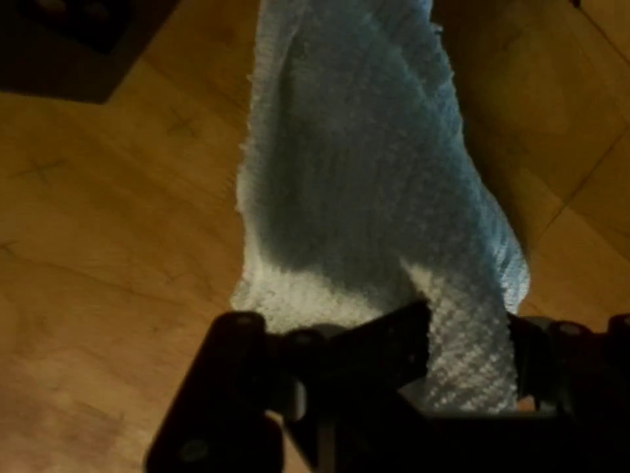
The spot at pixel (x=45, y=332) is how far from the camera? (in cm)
It's roughly 23.9cm from the lens.
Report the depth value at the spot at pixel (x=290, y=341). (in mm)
It's 113mm away.
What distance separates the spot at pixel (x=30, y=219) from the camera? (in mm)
It's roughly 225mm from the lens.
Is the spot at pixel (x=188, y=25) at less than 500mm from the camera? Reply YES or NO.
YES.
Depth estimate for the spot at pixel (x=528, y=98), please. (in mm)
It's 242mm away.
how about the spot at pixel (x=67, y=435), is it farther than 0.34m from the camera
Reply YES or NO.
NO.
